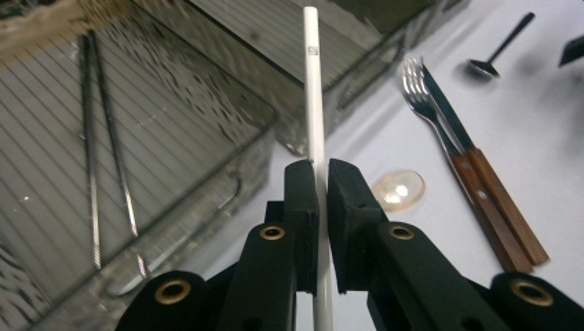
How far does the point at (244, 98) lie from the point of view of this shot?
7.1 in

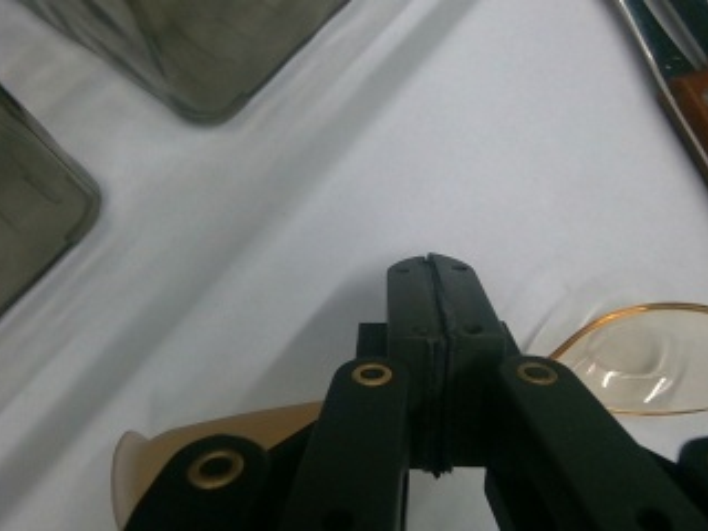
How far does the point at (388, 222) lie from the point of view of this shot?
4.9 in

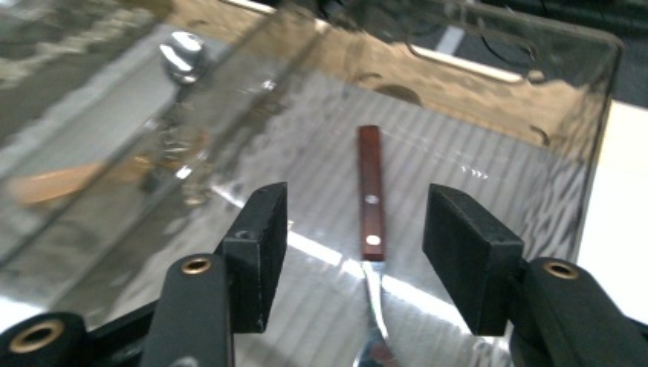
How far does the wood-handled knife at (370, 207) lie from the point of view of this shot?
8.3 in

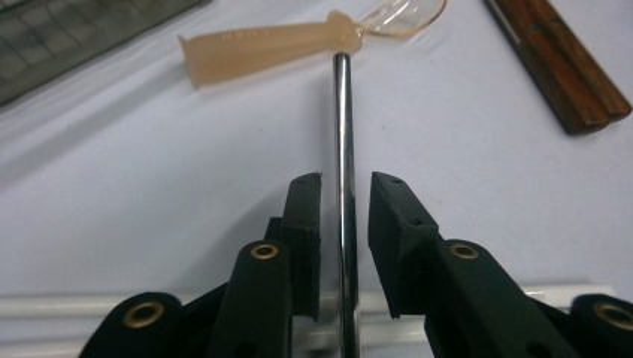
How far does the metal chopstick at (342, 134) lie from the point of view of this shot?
5.2 in

